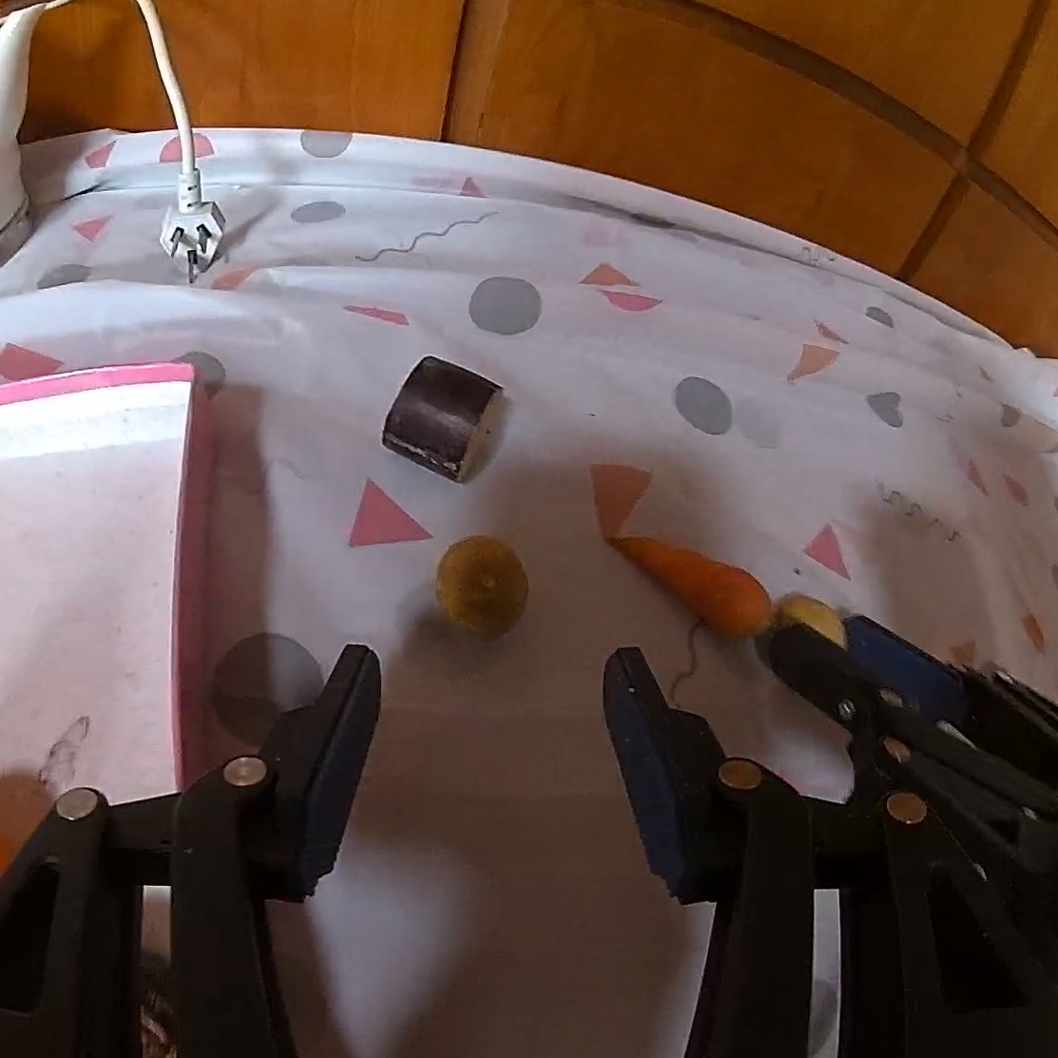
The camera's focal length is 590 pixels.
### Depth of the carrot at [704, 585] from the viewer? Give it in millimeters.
179 mm

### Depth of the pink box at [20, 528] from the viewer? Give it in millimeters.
144 mm

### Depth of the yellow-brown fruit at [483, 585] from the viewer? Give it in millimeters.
151 mm

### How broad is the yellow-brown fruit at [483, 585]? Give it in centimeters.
2.6 cm

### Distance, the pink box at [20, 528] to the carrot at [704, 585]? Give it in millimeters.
225 mm

